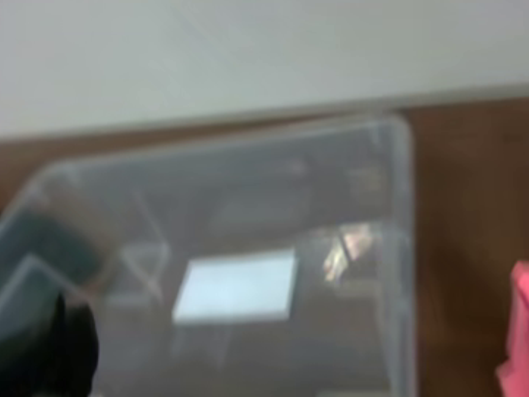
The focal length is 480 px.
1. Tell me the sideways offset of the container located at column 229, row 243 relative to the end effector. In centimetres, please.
Probably 11.2 cm left.
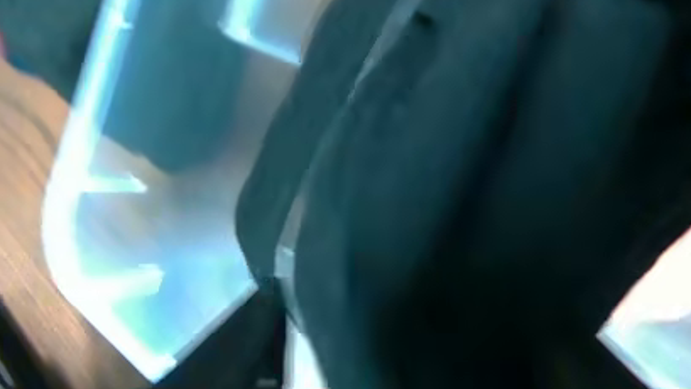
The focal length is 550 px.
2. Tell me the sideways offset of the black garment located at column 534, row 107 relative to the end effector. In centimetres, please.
Probably 1.9 cm right.
